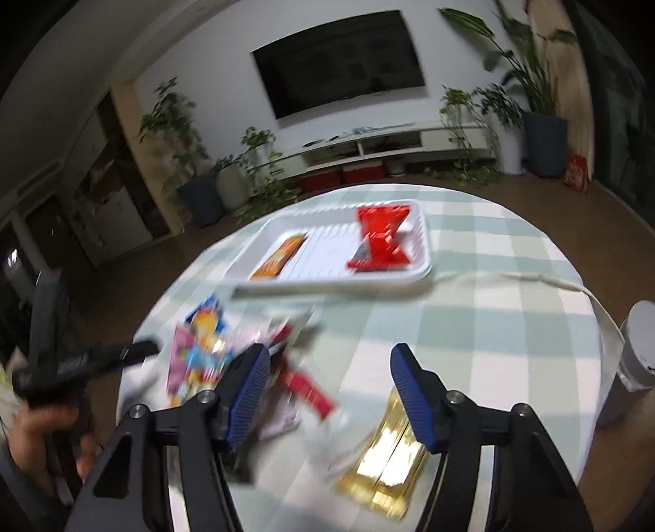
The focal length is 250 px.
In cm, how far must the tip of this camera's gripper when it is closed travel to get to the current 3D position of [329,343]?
11.1

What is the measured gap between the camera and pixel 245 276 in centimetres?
35.8

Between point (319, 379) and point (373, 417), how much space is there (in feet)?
0.20

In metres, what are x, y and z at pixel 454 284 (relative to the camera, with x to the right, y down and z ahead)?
(0.135, 0.001, 0.246)

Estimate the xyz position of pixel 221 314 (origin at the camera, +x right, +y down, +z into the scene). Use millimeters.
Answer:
(-147, 43, 321)

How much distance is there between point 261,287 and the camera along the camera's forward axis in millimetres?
321

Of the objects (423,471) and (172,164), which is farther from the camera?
(172,164)

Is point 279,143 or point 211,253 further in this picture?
point 279,143

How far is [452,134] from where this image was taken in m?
1.44

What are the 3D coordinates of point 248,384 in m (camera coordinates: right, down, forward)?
(-0.030, 0.038, 0.085)

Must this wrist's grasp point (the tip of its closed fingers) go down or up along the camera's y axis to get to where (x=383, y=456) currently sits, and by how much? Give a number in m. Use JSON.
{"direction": "down", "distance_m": 0.074}

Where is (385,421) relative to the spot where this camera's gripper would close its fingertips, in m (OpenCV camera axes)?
(0.038, 0.058, 0.022)

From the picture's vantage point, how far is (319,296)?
0.952 feet

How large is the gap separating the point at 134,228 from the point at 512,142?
442.0cm

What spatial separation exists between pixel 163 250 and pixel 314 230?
2.75 meters

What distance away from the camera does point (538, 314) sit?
7.10 inches

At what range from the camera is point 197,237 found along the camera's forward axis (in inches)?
89.47

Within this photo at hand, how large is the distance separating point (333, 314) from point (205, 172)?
2466 millimetres

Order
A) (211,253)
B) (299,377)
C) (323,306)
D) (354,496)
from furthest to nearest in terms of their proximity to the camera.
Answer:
(211,253)
(323,306)
(299,377)
(354,496)

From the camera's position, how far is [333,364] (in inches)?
8.60

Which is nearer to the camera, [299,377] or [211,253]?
[299,377]

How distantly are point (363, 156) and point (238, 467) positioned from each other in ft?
6.70

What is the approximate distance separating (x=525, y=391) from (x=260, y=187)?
7.281ft

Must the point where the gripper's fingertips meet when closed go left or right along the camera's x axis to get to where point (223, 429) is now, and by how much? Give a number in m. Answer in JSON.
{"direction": "left", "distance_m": 0.033}

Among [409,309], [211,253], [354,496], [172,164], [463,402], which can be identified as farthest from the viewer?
[172,164]

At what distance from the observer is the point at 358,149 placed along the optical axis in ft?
6.14

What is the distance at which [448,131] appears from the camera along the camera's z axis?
56.94 inches
